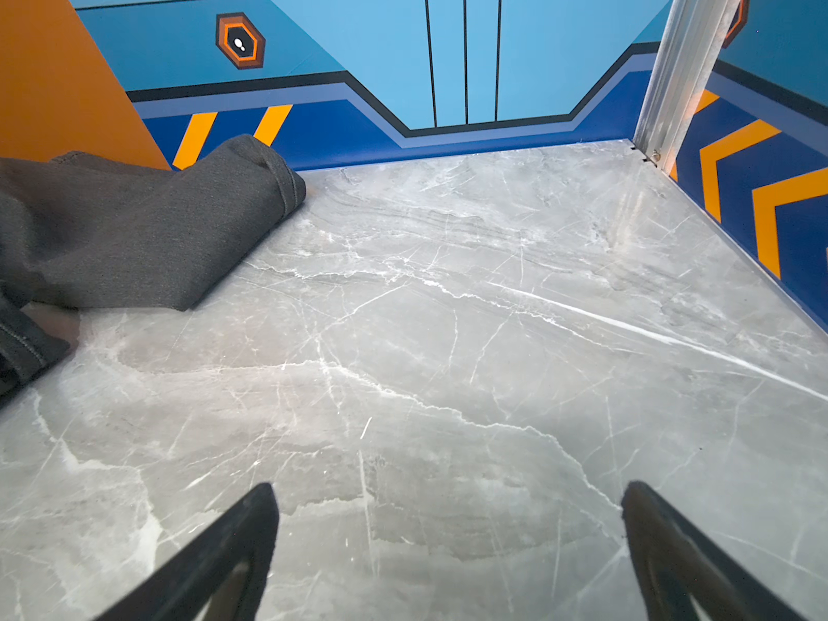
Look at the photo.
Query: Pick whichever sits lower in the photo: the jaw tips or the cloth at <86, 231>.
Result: the jaw tips
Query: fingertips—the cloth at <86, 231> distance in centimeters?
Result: 38.5
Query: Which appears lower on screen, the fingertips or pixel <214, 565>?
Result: pixel <214, 565>
